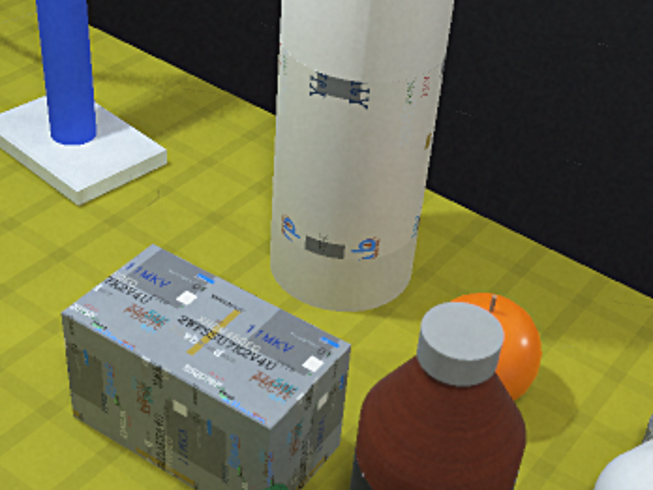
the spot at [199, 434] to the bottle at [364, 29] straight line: 20.6cm
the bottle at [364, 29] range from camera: 52.0cm
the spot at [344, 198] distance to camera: 58.4cm
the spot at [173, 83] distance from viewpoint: 81.8cm
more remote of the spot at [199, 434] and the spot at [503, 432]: The spot at [199, 434]
